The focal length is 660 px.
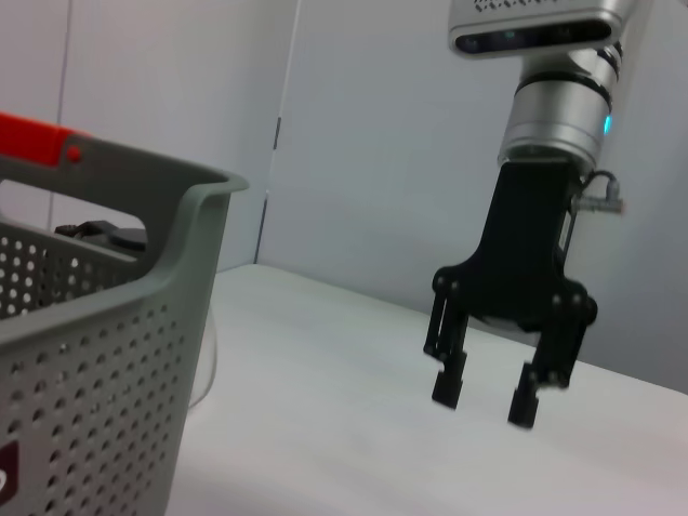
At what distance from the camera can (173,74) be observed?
2.186 ft

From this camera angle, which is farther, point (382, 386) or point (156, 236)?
point (382, 386)

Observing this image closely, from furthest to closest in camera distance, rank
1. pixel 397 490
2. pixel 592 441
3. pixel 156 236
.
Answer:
pixel 592 441 → pixel 397 490 → pixel 156 236

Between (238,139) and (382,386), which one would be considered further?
(238,139)

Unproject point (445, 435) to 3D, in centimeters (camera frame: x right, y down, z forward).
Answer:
(8.2, 14.5, 54.0)

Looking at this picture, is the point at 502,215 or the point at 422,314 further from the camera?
the point at 422,314

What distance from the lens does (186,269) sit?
11.25 inches

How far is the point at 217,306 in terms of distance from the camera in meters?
0.729

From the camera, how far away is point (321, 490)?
0.428m

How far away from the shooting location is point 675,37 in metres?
0.757

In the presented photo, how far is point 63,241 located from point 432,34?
1.905 feet

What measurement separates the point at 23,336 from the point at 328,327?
55.2 centimetres

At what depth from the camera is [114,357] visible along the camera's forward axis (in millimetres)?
256

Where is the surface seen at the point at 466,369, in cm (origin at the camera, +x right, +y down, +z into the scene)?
(12.9, 11.7, 69.4)

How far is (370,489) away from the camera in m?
0.441

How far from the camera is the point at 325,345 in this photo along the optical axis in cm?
67.9

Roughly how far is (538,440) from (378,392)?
0.142m

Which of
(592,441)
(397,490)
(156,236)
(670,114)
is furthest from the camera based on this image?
(670,114)

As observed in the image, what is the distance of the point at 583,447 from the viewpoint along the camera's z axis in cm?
57.1

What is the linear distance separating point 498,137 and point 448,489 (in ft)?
1.614

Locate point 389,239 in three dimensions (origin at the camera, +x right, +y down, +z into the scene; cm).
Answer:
(6.2, -2.5, 88.6)

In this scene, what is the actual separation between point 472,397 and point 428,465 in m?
0.152

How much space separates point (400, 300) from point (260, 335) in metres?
0.279
